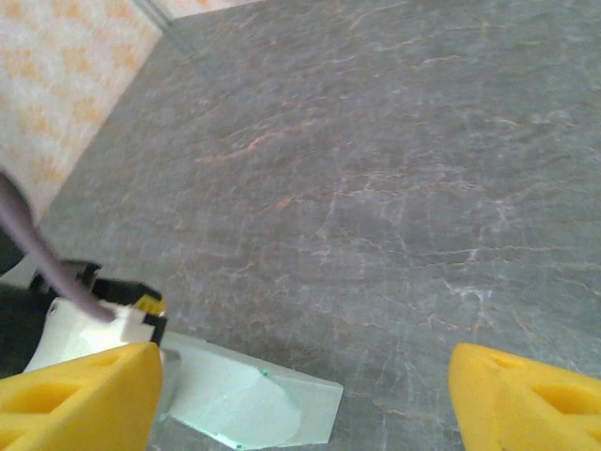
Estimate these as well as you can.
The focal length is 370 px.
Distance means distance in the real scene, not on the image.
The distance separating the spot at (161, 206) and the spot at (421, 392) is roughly 40.1 cm.
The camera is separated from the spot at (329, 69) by 45.3 cm.
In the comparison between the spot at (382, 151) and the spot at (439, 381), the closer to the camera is the spot at (439, 381).
